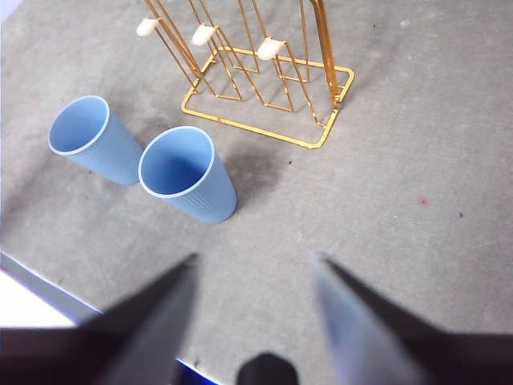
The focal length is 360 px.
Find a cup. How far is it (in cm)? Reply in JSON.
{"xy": [182, 172], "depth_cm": 41.9}
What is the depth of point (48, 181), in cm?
54.4
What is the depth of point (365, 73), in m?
0.477
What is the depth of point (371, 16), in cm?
51.6
